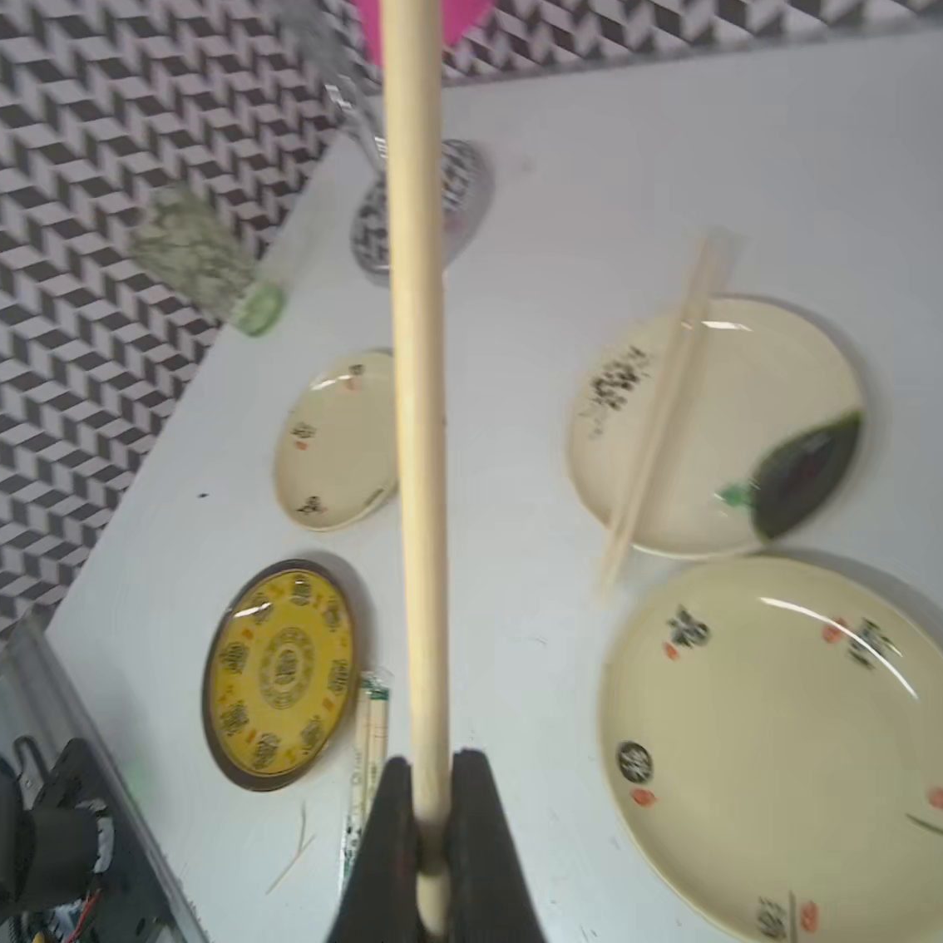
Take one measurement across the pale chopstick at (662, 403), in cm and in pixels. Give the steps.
True size ≈ 24.4 cm
Edge pixels: (597, 587), (724, 231)
Apparent size = √((724 − 597)² + (587 − 231)²) = 378 px
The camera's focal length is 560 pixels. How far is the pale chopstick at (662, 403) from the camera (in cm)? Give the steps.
Distance = focal length × true size ÷ apparent size = 560 × 24.4 ÷ 378 = 36.1 cm
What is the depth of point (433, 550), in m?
0.07
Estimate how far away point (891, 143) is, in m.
0.35
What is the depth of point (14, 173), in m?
0.51
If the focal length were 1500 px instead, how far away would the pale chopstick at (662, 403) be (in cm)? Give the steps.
Distance = focal length × true size ÷ apparent size = 1500 × 24.4 ÷ 378 = 96.8 cm
